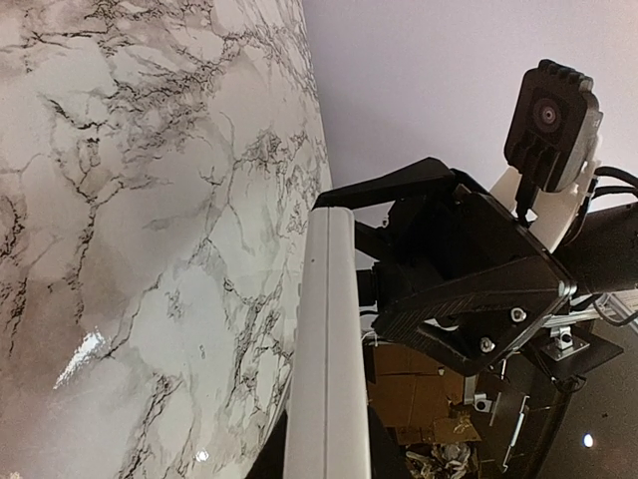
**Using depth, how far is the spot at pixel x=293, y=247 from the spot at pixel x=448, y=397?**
100.8 inches.

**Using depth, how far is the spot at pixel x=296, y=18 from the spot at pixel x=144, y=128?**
19.1 inches.

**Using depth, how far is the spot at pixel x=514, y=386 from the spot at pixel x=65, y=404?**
33.8 inches.

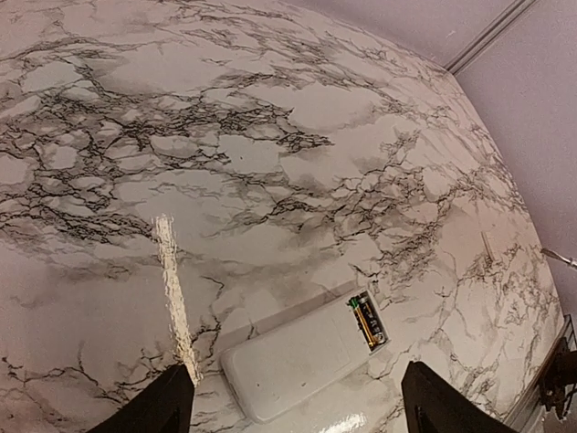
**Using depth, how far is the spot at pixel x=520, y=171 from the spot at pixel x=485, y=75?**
11.2 inches.

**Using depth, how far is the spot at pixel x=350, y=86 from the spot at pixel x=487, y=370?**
16.2 inches.

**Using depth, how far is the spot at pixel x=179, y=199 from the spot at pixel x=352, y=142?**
8.2 inches.

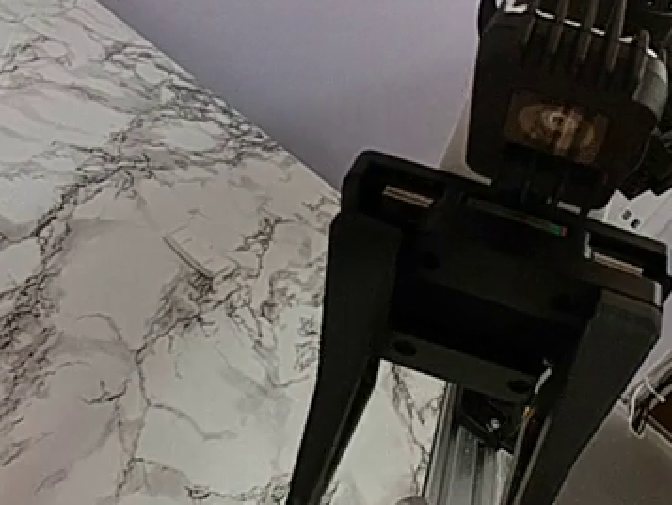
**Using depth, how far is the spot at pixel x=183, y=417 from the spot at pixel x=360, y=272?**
8.7 inches.

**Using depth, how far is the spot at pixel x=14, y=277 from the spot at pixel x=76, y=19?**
17.8 inches.

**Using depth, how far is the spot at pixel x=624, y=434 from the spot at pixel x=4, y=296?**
26.9 inches.

